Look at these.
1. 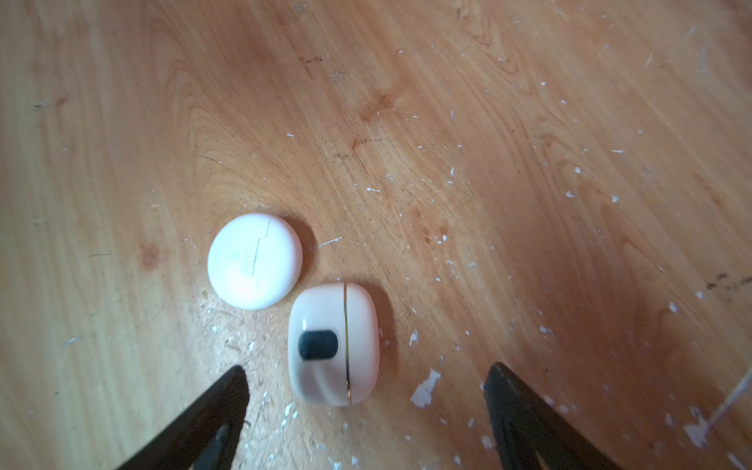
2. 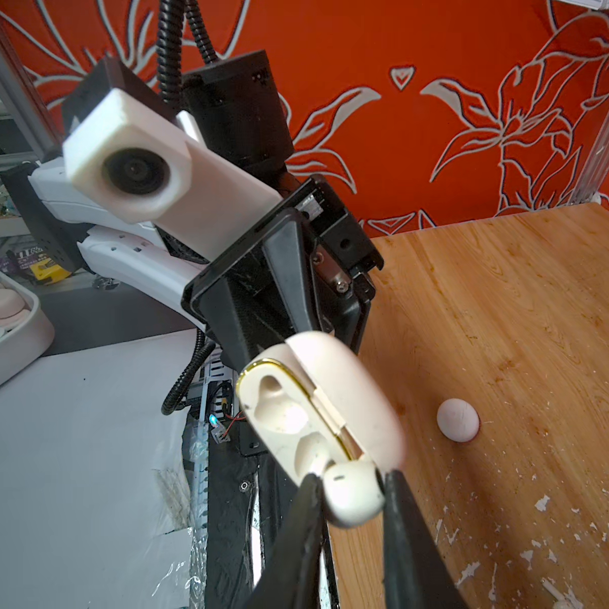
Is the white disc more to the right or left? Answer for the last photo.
right

